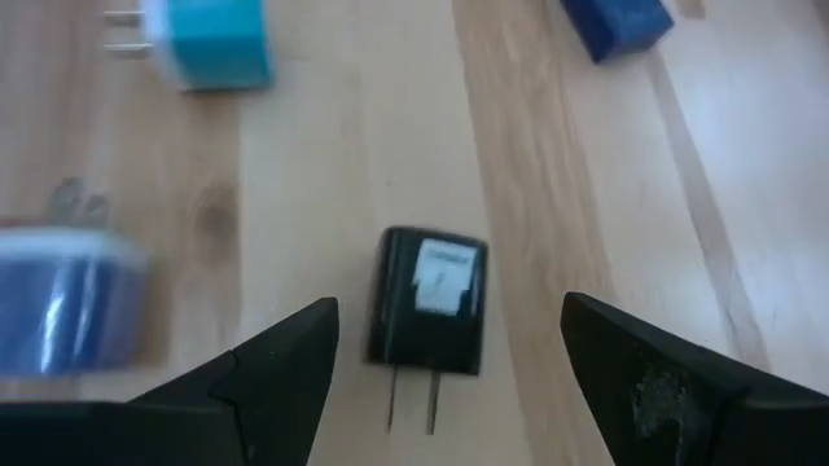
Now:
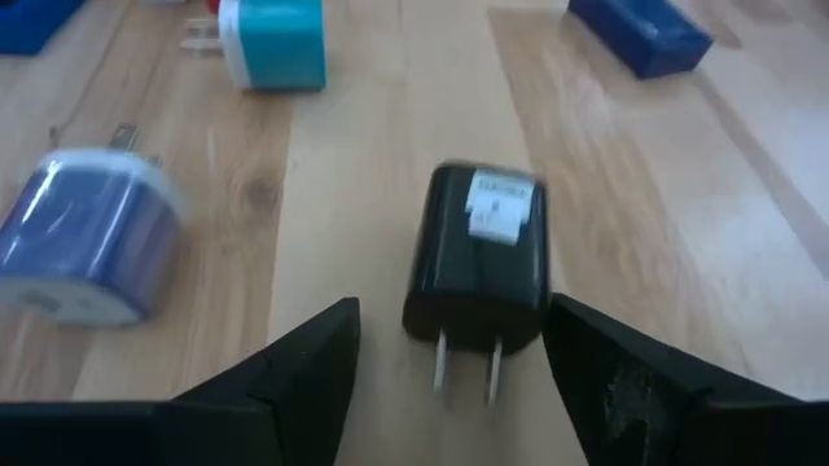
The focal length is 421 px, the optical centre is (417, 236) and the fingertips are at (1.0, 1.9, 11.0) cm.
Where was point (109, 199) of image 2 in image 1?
[71, 291]
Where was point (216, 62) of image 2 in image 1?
[147, 62]
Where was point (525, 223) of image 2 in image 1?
[466, 291]
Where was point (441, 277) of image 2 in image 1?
[391, 352]
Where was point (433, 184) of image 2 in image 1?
[384, 246]
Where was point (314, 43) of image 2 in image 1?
[256, 47]
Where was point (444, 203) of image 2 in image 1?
[394, 271]
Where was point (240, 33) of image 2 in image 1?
[173, 39]
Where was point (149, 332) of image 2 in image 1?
[132, 374]
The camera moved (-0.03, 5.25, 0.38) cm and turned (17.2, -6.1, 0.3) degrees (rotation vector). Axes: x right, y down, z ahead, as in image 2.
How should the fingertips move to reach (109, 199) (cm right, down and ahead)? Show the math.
Same point in image 1: (71, 291)
Lens distortion: small
Without the rotation = (71, 291) rotated by (-17.2, 6.1, -0.3) degrees = (116, 421)
Parallax in y = 421 - 199 = 222 px
Pixels from centre = 421 - 236 = 185 px
Depth = (focal length * move down - pixels from centre * move ahead) / parallax = (421 * 5.25 - 185 * 0.38) / 222 = (2210.25 - 70.3) / 222 = 2139.95 / 222 = 9.6 cm
Right of the camera: about -7.2 cm
Down from the camera: about -0.9 cm
Offset = (right, down, depth) - fingertips = (-7.2, -0.9, 9.6) - (1.0, 1.9, 11.0) = (-8.2, -2.8, -1.4) cm
Would the fingertips close on that exact spot? no
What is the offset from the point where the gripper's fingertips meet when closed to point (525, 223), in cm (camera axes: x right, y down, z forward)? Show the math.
Same point in image 1: (466, 291)
Lens distortion: small
Without the rotation = (466, 291) rotated by (-17.2, 6.1, -0.3) degrees = (520, 431)
Parallax in y = 431 - 223 = 208 px
Pixels from centre = 431 - 236 = 195 px
Depth = (focal length * move down - pixels from centre * move ahead) / parallax = (421 * 5.25 - 195 * 0.38) / 208 = (2210.25 - 74.1) / 208 = 2136.15 / 208 = 10.3 cm
Right of the camera = (x - centre x) * depth / focal length = (525 - 417) * 10.3 / 421 = 2.6 cm
Down from the camera = (y - centre y) * depth / focal length = (223 - 236) * 10.3 / 421 = -0.3 cm
Offset = (right, down, depth) - fingertips = (2.6, -0.3, 10.3) - (1.0, 1.9, 11.0) = (1.6, -2.2, -0.7) cm
Would the fingertips close on that exact spot? no
